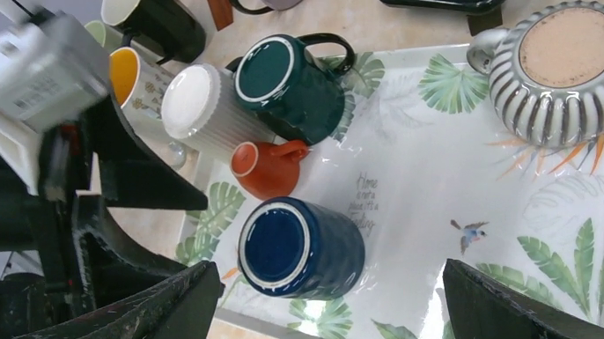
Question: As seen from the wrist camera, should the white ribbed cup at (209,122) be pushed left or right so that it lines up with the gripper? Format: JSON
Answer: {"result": "right"}

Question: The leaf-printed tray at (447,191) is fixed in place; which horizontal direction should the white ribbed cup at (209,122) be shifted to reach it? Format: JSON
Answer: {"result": "right"}

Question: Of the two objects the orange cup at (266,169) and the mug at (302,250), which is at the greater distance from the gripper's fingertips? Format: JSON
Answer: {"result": "orange cup"}

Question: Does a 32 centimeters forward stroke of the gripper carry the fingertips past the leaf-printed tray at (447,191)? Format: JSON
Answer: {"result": true}

